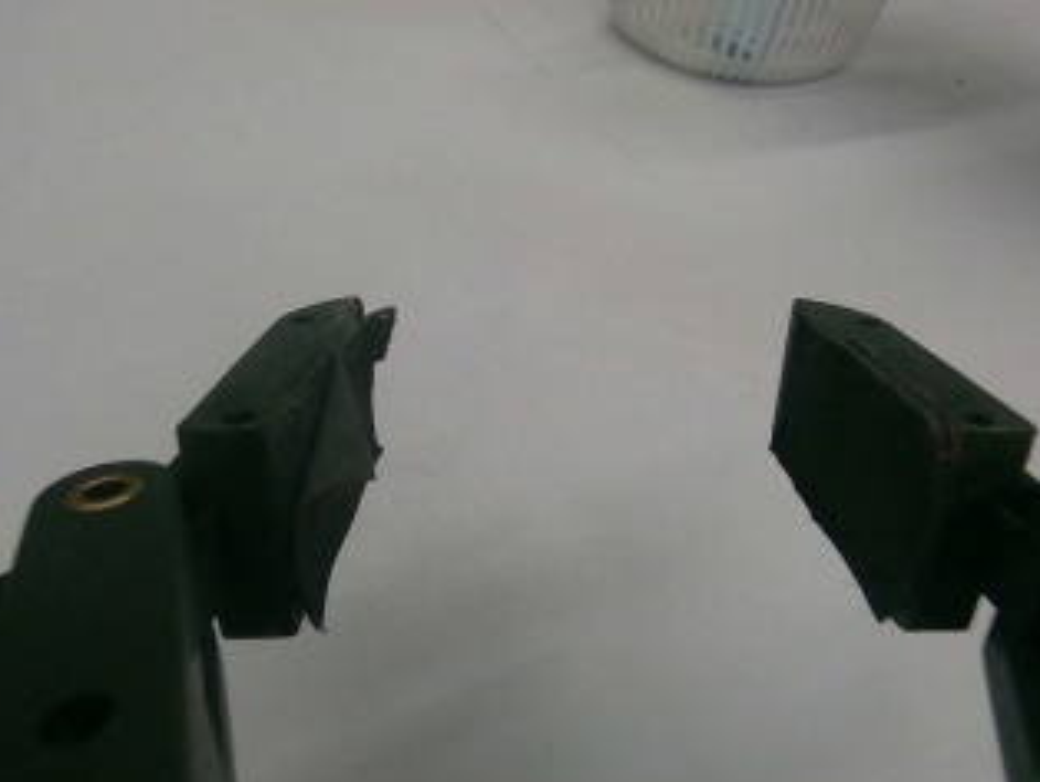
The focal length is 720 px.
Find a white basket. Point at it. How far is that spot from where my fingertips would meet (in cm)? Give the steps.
Where the fingertips would meet: pixel (572, 367), depth: about 10.8 cm
White basket: pixel (736, 41), depth: about 29.9 cm
Ahead = object depth - fingertip depth = 29.9 - 10.8 = 19.1 cm
Right of the fingertips: about 7.7 cm
Down from the fingertips: about -14.5 cm
Total distance = sqrt(ahead^2 + right^2 + down^2) = sqrt(19.1^2 + 7.7^2 + (-14.5)^2) = 25.2 cm
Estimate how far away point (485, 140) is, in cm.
26.0
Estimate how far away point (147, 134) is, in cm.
23.5
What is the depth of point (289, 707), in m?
0.128
